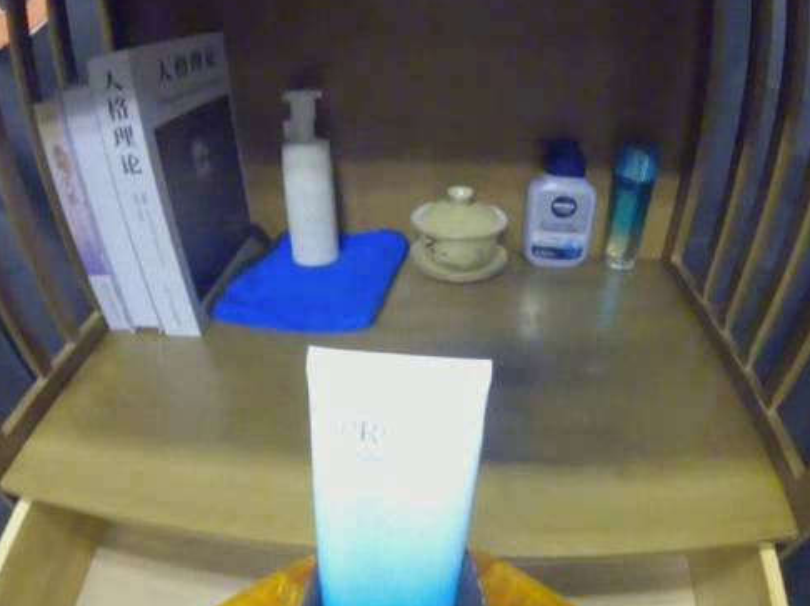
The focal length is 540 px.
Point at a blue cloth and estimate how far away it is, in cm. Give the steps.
Position in the image: (284, 297)
Edge pixels: (227, 288), (392, 279)
Span in the image = sqrt((392 - 227)^2 + (288 - 279)^2) = 165 px
True span ≈ 13.9 cm
Distance from the camera = focal length * true span / span in the image = 540 * 13.9 / 165 = 45.5 cm
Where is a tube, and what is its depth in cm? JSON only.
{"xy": [394, 402], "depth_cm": 11.4}
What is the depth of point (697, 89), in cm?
36.5
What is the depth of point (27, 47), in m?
0.25
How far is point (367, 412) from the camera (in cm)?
11.4
